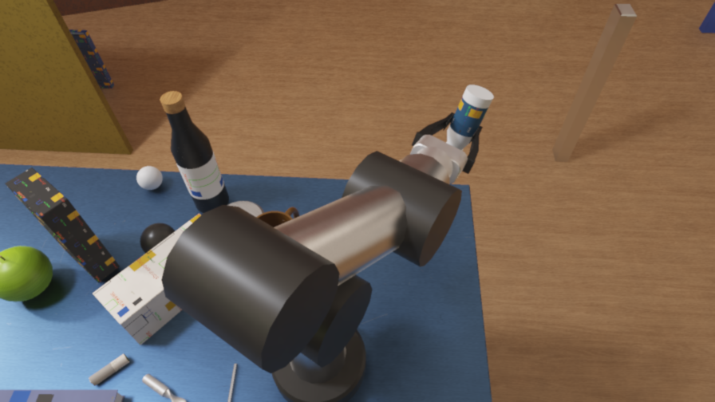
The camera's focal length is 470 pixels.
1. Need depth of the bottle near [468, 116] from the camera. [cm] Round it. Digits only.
71
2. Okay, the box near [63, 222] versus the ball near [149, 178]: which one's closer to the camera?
box
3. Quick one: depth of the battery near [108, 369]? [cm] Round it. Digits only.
64
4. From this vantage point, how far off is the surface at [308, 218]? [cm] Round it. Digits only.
42
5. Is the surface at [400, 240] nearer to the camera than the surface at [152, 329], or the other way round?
surface at [400, 240]
